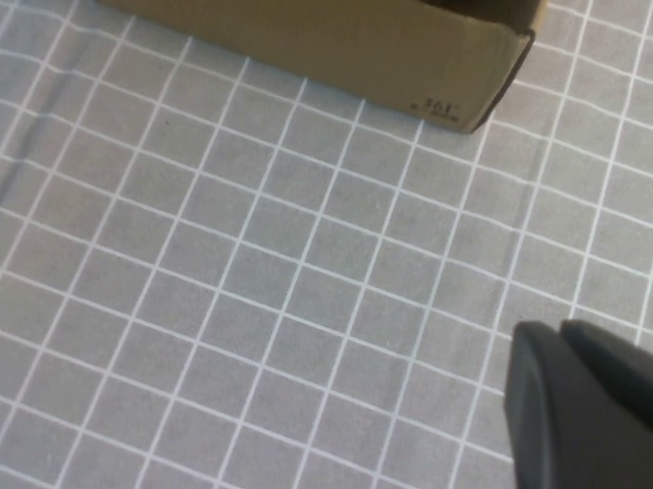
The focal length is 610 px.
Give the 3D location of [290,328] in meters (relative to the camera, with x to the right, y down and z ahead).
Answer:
(-0.020, 0.054, 0.429)

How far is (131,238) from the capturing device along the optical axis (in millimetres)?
443

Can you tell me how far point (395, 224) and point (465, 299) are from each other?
0.074 meters

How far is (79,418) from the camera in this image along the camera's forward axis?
409 millimetres

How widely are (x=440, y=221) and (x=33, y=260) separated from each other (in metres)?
0.293

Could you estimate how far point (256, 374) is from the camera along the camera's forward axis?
0.420 meters

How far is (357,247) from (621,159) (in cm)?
21.4

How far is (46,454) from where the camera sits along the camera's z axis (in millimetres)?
402

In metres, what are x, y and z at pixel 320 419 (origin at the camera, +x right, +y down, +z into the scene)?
(0.002, 0.113, 0.414)

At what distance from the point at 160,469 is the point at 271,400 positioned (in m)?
0.083

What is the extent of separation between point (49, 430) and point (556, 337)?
1.261 ft

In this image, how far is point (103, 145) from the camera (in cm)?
46.0

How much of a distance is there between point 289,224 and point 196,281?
7.8cm

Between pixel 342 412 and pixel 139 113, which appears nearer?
pixel 342 412

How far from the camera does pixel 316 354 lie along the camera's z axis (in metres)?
0.425

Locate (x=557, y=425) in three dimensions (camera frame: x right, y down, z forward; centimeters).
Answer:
(3.1, 2.2, 8.0)

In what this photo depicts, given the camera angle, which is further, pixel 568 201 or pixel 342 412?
pixel 568 201

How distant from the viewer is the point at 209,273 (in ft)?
1.436

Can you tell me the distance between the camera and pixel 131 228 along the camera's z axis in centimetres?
44.4

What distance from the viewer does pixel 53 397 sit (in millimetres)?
412

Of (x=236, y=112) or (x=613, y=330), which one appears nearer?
(x=613, y=330)
